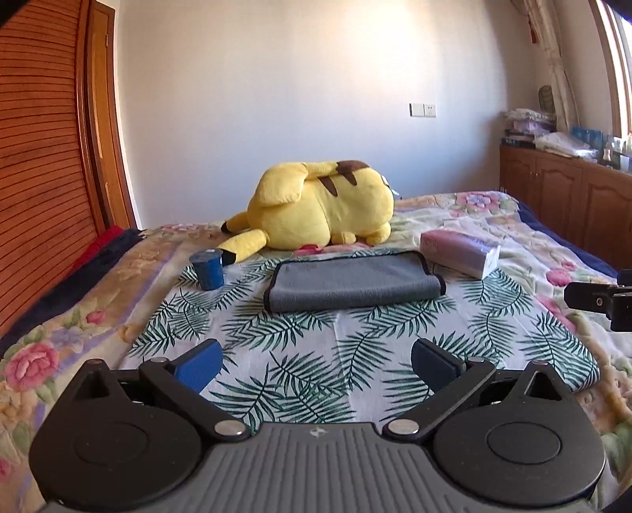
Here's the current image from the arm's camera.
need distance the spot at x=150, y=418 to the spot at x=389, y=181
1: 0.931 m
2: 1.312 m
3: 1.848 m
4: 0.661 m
3: 1.848 m
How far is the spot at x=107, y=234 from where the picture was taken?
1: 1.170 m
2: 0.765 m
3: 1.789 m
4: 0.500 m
2: 0.765 m
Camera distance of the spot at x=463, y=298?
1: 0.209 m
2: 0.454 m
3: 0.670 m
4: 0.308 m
2: 0.454 m
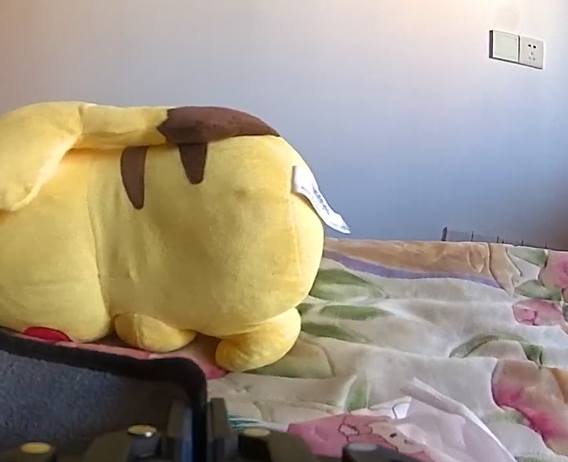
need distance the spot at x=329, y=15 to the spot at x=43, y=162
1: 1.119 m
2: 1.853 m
1: 1.119 m
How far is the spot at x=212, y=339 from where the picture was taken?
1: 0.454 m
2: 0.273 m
1: 0.454 m
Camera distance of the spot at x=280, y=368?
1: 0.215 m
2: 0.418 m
2: 0.418 m
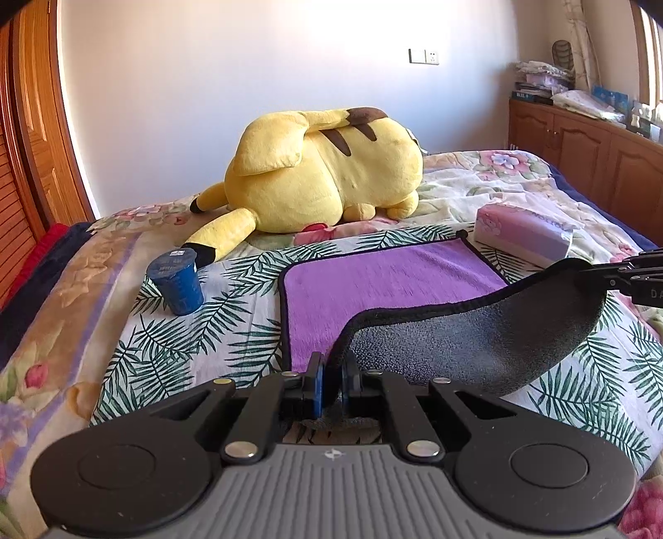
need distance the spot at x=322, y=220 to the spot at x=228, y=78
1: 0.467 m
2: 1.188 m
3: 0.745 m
2: 1.188 m
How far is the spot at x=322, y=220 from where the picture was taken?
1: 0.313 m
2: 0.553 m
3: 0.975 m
2: 0.553 m
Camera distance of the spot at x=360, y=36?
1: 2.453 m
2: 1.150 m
2: 1.150 m
